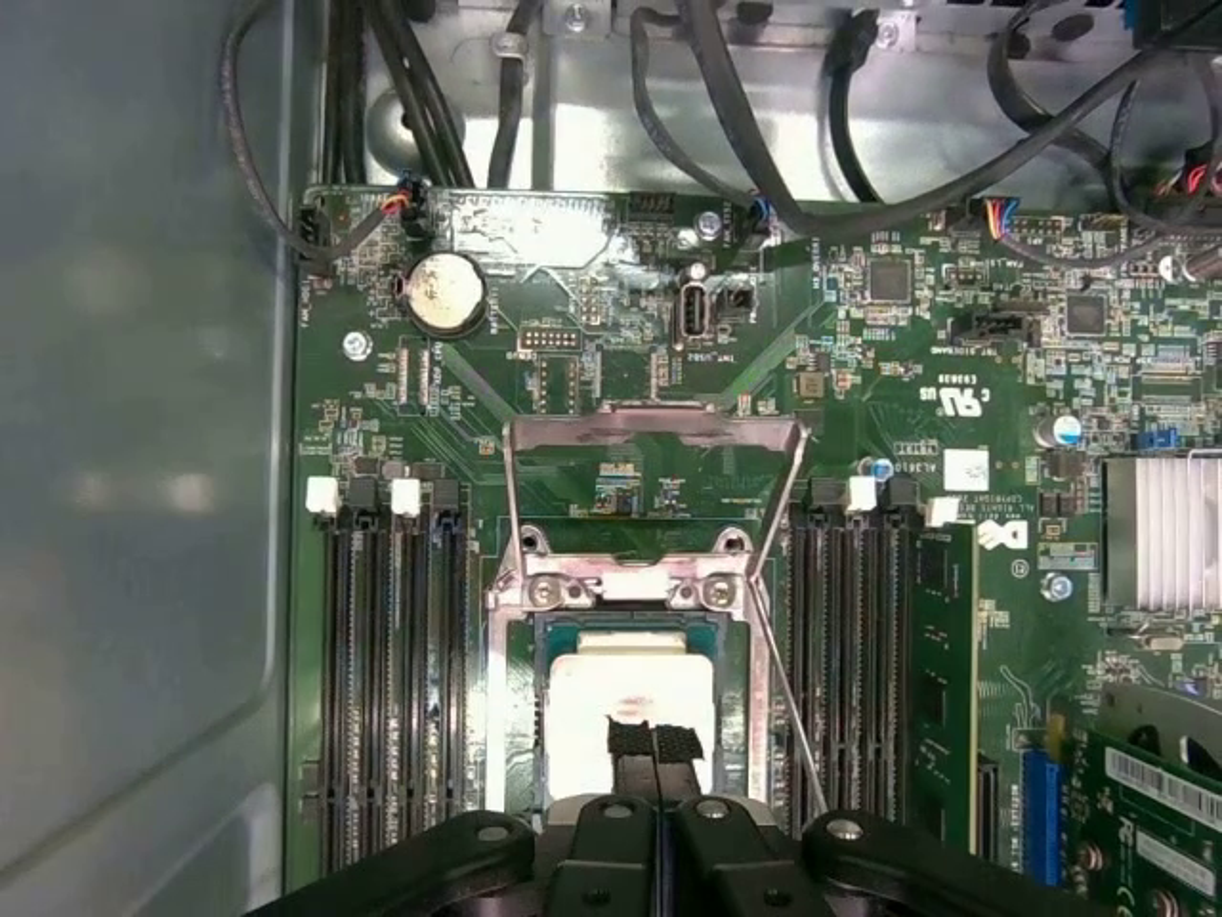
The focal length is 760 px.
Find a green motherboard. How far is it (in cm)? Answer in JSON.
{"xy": [930, 362], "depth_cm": 21.5}
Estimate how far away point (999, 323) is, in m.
0.210
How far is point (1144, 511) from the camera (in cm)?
20.6
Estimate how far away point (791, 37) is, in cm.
22.7
